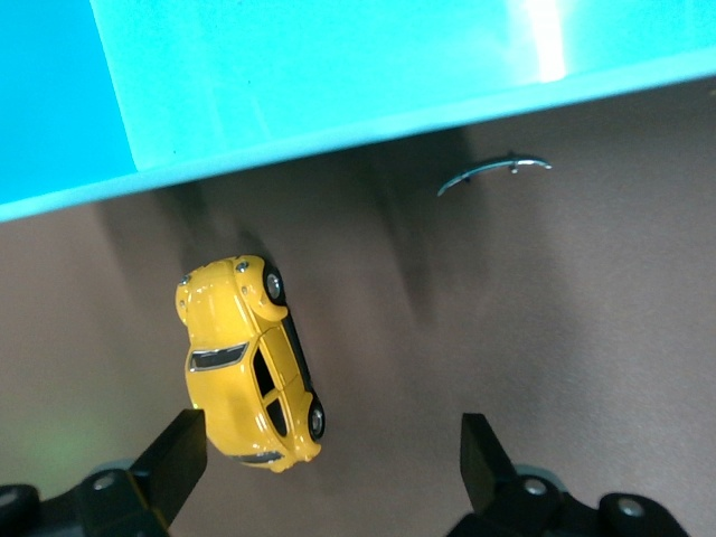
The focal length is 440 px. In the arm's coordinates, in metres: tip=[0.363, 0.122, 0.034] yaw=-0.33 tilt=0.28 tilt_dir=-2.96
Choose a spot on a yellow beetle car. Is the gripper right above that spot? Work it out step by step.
Yellow beetle car: at (247, 369)
Spot straight below the gripper: (362, 383)
Error right in the image ≈ -0.041 m
Error up in the image ≈ 0.018 m
Image right, in the arm's axes = (cos(yaw), sin(yaw)) = (cos(-0.33), sin(-0.33)) = (0.946, -0.324)
Image up, in the arm's axes = (-sin(yaw), cos(yaw)) = (0.324, 0.946)
Move = error right × image right + error up × image up = -0.041 × (0.946, -0.324) + 0.018 × (0.324, 0.946) = (-0.033, 0.030) m
Goal = tip + move = (0.363, 0.122) + (-0.033, 0.030) = (0.330, 0.152) m
Distance to move = √((-0.033)² + 0.030²) = 0.045 m
Lined up (within 0.02 m)? 0.045 ≥ 0.02, so no
